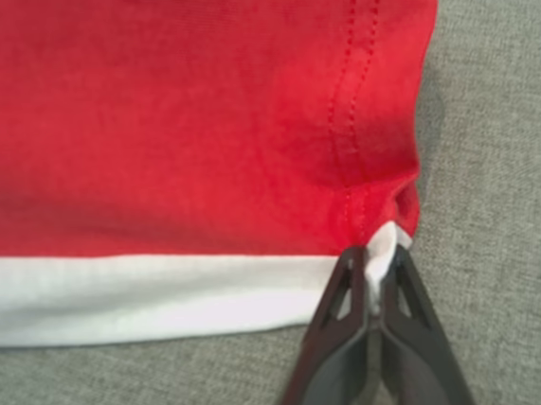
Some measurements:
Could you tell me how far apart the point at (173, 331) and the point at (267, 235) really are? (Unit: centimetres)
3 centimetres.

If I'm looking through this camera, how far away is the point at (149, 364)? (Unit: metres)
0.10 metres.

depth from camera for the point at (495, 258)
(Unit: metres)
0.10 metres.

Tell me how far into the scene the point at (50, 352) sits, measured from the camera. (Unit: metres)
0.11 metres.

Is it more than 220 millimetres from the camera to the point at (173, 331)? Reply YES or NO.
NO.

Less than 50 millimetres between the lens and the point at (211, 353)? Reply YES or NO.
NO.

